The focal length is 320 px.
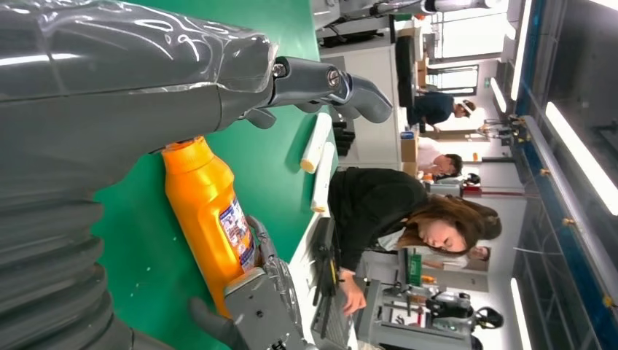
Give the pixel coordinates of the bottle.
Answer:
(208, 216)

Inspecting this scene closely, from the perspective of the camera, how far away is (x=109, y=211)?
317mm

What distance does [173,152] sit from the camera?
347 mm
